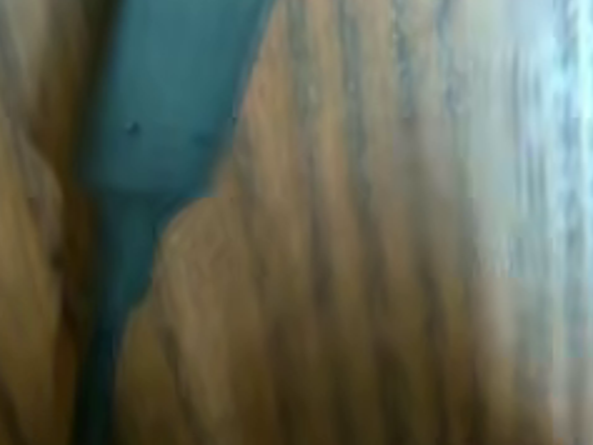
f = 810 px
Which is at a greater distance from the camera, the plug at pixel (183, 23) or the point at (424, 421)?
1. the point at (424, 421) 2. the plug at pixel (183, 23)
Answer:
1. the point at (424, 421)
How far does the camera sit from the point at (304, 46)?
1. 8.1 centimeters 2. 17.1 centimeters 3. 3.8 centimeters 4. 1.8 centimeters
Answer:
1. 8.1 centimeters
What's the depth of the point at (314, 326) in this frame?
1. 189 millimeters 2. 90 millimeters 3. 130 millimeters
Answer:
2. 90 millimeters
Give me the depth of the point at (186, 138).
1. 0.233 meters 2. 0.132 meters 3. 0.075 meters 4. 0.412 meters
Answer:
3. 0.075 meters
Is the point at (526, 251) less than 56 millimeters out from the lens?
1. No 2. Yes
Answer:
1. No
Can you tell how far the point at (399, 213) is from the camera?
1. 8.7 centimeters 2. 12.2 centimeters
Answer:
1. 8.7 centimeters
